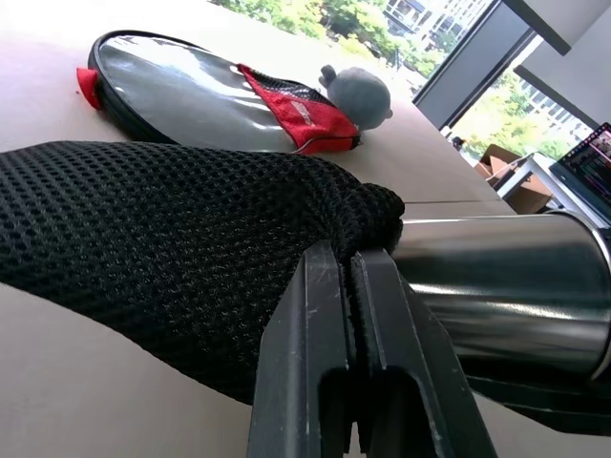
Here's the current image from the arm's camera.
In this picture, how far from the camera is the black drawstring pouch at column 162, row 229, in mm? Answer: 105 millimeters
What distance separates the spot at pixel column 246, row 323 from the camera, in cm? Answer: 8.9 centimeters
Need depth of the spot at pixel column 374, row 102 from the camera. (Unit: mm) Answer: 463 millimeters
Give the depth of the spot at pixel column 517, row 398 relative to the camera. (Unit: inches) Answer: 4.4 inches
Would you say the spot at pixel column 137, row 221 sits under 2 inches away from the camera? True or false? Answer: false
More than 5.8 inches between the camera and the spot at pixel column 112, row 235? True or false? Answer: false
